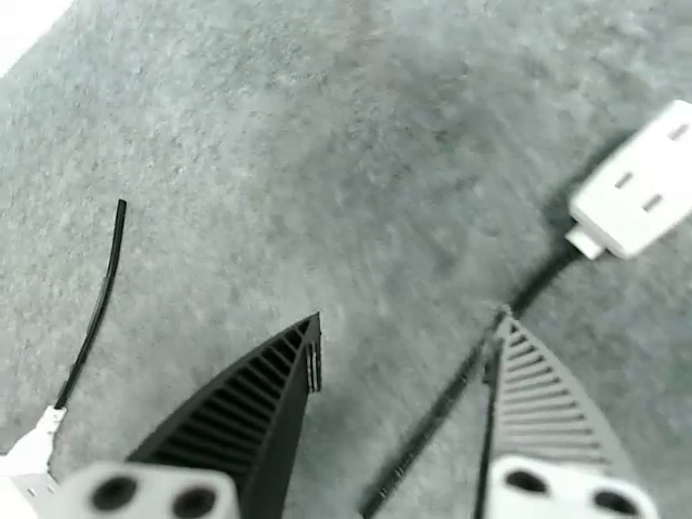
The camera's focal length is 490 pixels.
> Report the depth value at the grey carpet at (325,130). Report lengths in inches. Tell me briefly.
The range from the camera to the grey carpet at (325,130) is 9.6in.
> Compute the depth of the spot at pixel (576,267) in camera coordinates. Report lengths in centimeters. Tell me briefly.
In camera coordinates, the spot at pixel (576,267) has a depth of 18.3cm.
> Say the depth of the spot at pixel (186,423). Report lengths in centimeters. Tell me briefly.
Looking through the camera, the spot at pixel (186,423) is about 8.9cm away.
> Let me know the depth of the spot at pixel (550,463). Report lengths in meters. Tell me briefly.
The camera sees the spot at pixel (550,463) at a depth of 0.077m.
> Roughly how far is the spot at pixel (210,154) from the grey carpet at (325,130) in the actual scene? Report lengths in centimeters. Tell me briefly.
The spot at pixel (210,154) and the grey carpet at (325,130) sit about 7.3cm from each other.
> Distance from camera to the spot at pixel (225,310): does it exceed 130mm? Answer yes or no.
Yes
